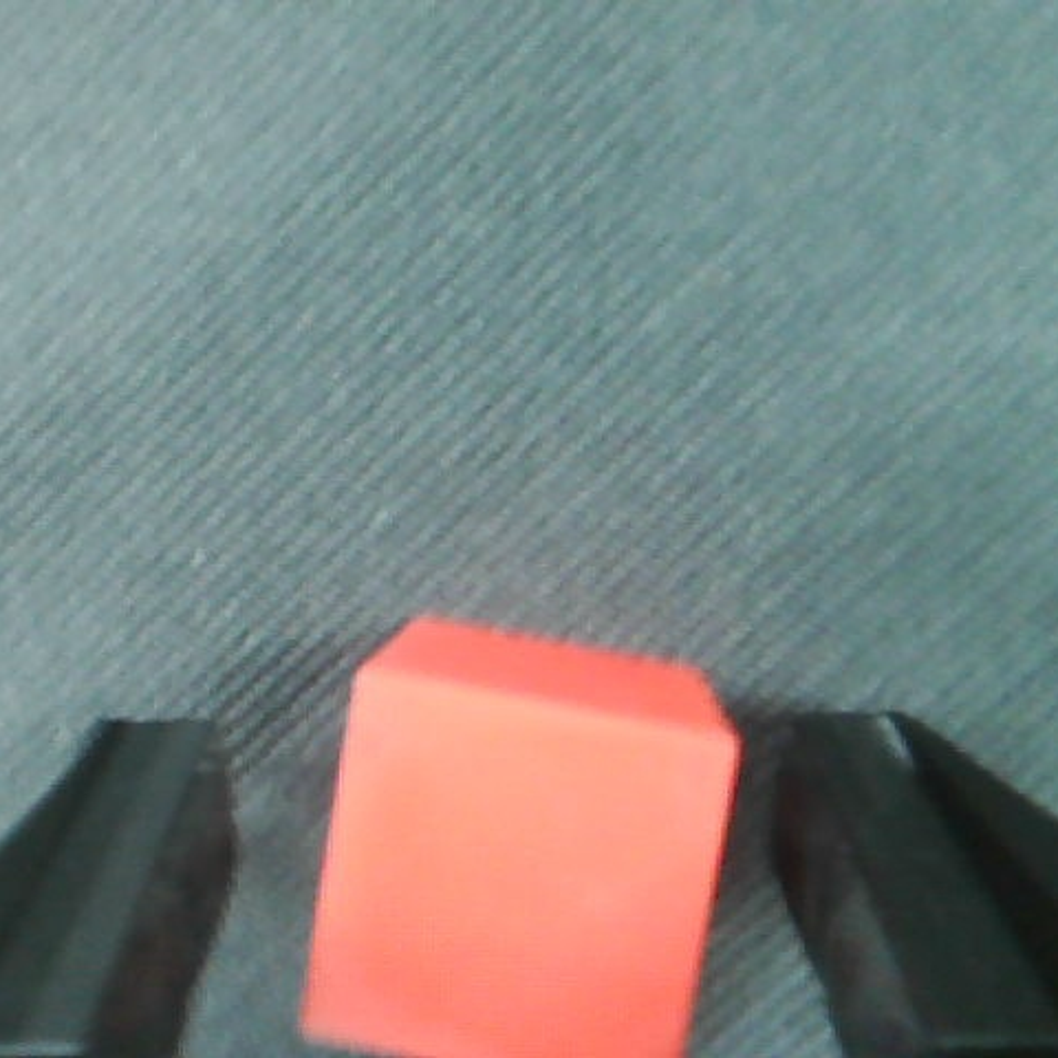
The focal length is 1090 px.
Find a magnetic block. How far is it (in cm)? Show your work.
Pixel: (536, 792)
Edges: (333, 822), (713, 891)
Size in the image = sqrt((713 - 333)^2 + (891 - 822)^2) = 386 px
Real size: about 3.1 cm
Depth = focal length * real size / size in the image = 1090 * 3.1 / 386 = 8.8 cm
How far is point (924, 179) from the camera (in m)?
0.108
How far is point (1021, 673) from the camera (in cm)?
10.9
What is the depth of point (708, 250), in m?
0.110
